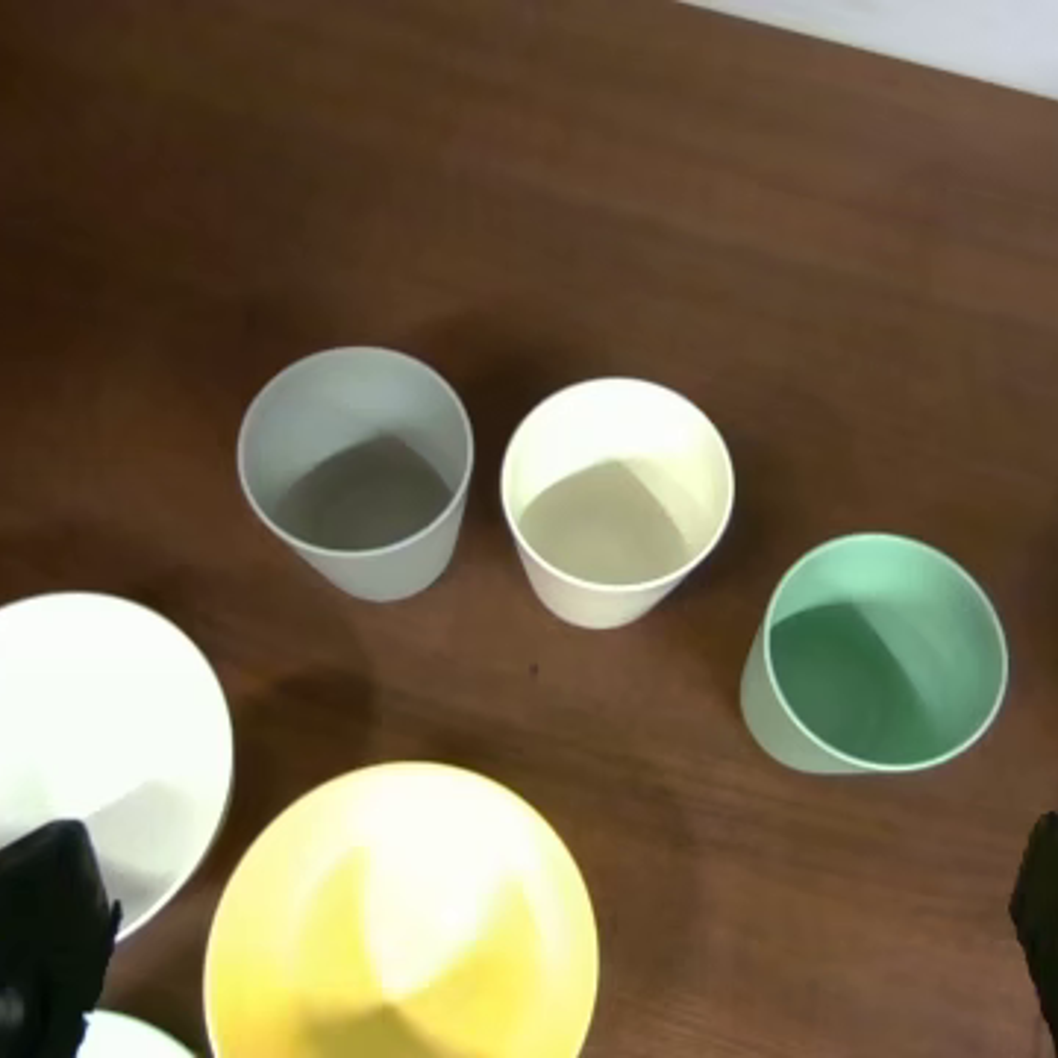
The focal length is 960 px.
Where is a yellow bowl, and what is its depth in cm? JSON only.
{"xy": [404, 927], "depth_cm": 33.5}
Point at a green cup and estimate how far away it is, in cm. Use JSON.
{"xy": [874, 680], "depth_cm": 37.2}
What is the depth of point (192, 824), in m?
0.336
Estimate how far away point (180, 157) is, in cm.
46.4
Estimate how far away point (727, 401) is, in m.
0.428
